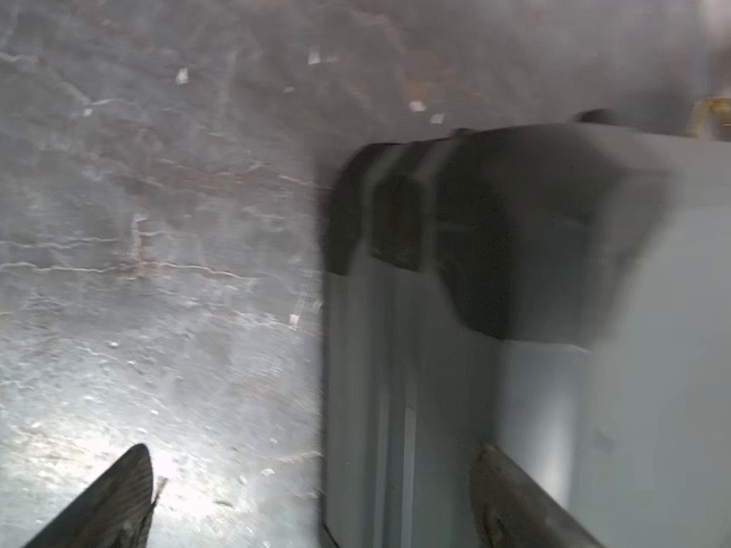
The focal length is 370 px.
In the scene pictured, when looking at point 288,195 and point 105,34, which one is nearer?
point 105,34

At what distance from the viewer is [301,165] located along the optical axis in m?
0.15

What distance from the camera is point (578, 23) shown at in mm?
248

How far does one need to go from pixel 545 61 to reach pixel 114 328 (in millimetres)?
262

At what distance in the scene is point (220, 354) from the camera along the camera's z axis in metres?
0.15

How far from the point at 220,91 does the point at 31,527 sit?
159 mm

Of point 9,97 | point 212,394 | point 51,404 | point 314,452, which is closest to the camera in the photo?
point 9,97

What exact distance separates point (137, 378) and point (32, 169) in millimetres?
74

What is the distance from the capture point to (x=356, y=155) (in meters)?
0.16

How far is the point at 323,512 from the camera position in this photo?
0.19 metres

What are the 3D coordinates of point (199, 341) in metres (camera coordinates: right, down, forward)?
(-0.066, 0.025, 0.140)

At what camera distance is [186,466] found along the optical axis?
14.6cm

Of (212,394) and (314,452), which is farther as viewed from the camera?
(314,452)

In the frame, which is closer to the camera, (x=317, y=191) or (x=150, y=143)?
(x=150, y=143)

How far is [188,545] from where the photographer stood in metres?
0.15

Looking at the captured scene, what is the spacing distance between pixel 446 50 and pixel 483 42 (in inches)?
1.09

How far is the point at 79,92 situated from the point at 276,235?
0.08m

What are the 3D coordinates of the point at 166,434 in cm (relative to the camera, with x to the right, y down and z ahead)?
(-7.8, 5.9, 13.9)

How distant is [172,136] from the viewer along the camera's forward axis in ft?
0.40

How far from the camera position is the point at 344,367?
16.6cm

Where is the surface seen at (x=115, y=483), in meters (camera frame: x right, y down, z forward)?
(-0.053, 0.042, 0.074)

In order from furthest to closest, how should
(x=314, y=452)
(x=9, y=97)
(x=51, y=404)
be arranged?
1. (x=314, y=452)
2. (x=51, y=404)
3. (x=9, y=97)

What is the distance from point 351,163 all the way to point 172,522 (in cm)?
16.0
